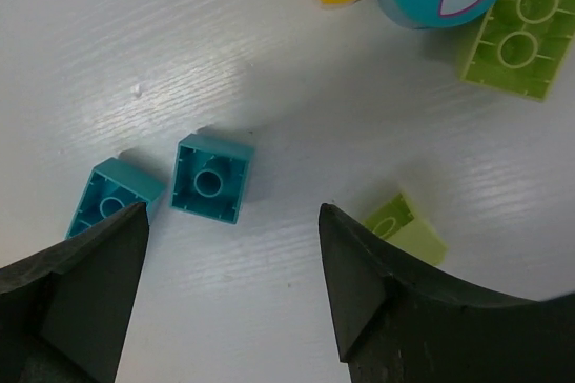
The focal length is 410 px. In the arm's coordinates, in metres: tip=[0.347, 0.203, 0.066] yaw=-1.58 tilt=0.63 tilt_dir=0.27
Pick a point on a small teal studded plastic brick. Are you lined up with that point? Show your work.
Small teal studded plastic brick: at (211, 165)
Going straight down, the gripper lands at: (258, 173)
Offset right in the picture: about -0.017 m
Offset up in the picture: about 0.009 m
Picture right, in the arm's axes = (cos(yaw), sin(yaw)) = (cos(-1.58), sin(-1.58)) = (-0.009, -1.000)
Picture up, in the arm's axes = (-sin(yaw), cos(yaw)) = (1.000, -0.009)
Move = offset right * picture right + offset up * picture up = -0.017 * (-0.009, -1.000) + 0.009 * (1.000, -0.009) = (0.009, 0.017) m
Goal = tip + move = (0.347, 0.203) + (0.009, 0.017) = (0.356, 0.220) m
Length of the move = sqrt(0.009^2 + 0.017^2) = 0.019 m
Lined up (within 0.02 m)? 0.019 < 0.02, so yes
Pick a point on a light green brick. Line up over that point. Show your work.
Light green brick: at (513, 52)
Going straight down, the gripper lands at: (258, 173)
Offset right in the picture: about 0.097 m
Offset up in the picture: about 0.057 m
Picture right, in the arm's axes = (cos(yaw), sin(yaw)) = (cos(-1.58), sin(-1.58)) = (-0.009, -1.000)
Picture up, in the arm's axes = (-sin(yaw), cos(yaw)) = (1.000, -0.009)
Move = offset right * picture right + offset up * picture up = 0.097 * (-0.009, -1.000) + 0.057 * (1.000, -0.009) = (0.056, -0.098) m
Goal = tip + move = (0.347, 0.203) + (0.056, -0.098) = (0.403, 0.105) m
Length of the move = sqrt(0.056^2 + (-0.098)^2) = 0.113 m
Lined up already (within 0.02 m)? 0.113 >= 0.02, so no
